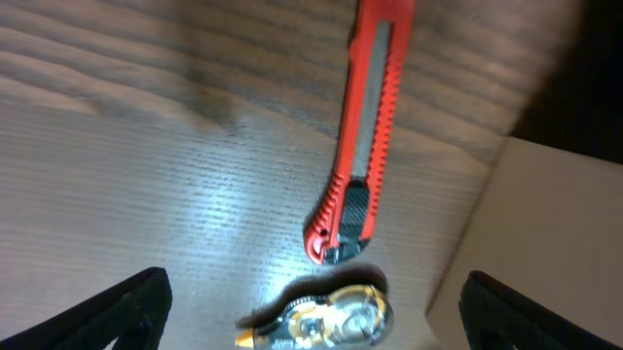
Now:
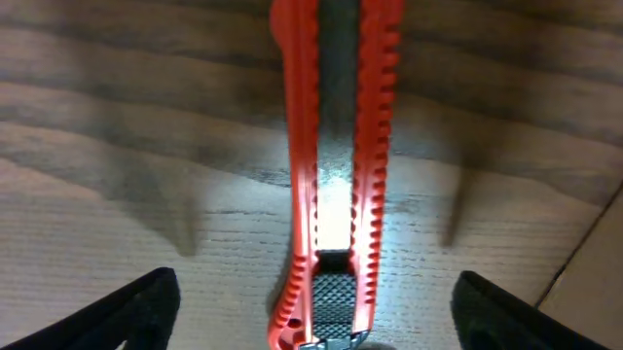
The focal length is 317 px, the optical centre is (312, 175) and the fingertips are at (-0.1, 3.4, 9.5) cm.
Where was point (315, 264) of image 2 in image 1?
[347, 183]
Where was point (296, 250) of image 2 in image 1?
[336, 173]
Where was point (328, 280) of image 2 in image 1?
[355, 191]
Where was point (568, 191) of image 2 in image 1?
[475, 156]
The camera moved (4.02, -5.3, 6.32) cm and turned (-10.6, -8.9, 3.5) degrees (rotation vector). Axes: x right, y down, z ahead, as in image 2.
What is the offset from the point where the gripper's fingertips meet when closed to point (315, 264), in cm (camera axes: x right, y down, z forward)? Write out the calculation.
Same point in image 1: (347, 183)
Lens distortion: small
Without the rotation = (347, 183) rotated by (10.6, 8.9, -3.5) degrees = (398, 119)
Disparity in y = 119 - 264 = -145 px
Pixels from centre = 119 - 175 = -56 px
Depth = (focal length * move down - pixels from centre * move ahead) / disparity = (317 * (-5.3) - (-56) * 6.32) / (-145) = (-1680.1 - (-353.92)) / (-145) = -1326.18 / (-145) = 9.1 cm
Right of the camera = (x - centre x) * depth / focal length = (315 - 312) * 9.1 / 317 = 0.1 cm
Down from the camera = (y - centre y) * depth / focal length = (264 - 175) * 9.1 / 317 = 2.6 cm
Offset = (right, down, depth) - fingertips = (0.1, 2.6, 9.1) - (-0.1, 3.4, 9.5) = (0.2, -0.8, -0.4) cm
Between the fingers? yes
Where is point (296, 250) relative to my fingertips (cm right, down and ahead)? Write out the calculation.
Same point in image 1: (336, 173)
Lens distortion: small
Without the rotation = (336, 173) rotated by (10.6, 8.9, -3.5) degrees = (386, 110)
Disparity in y = 110 - 250 = -140 px
Pixels from centre = 110 - 175 = -65 px
Depth = (focal length * move down - pixels from centre * move ahead) / disparity = (317 * (-5.3) - (-65) * 6.32) / (-140) = (-1680.1 - (-410.8)) / (-140) = -1269.3 / (-140) = 9.1 cm
Right of the camera = (x - centre x) * depth / focal length = (296 - 312) * 9.1 / 317 = -0.5 cm
Down from the camera = (y - centre y) * depth / focal length = (250 - 175) * 9.1 / 317 = 2.2 cm
Offset = (right, down, depth) - fingertips = (-0.5, 2.2, 9.1) - (-0.1, 3.4, 9.5) = (-0.4, -1.2, -0.4) cm
Between the fingers? maybe
